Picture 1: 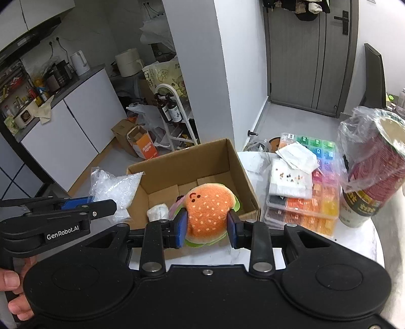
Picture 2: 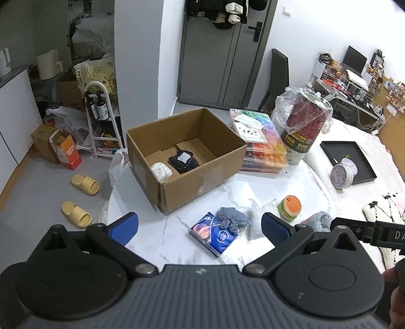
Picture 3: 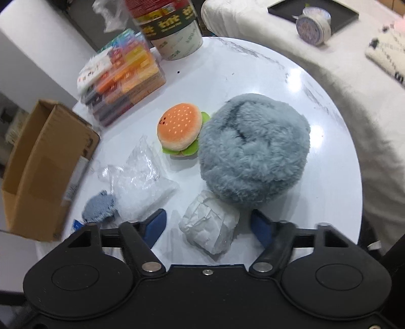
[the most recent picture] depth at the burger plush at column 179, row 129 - 7.2 in
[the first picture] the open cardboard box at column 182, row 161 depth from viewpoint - 14.1 in
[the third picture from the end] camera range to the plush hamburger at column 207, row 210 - 5.4 in
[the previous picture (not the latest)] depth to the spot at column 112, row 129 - 45.7 in
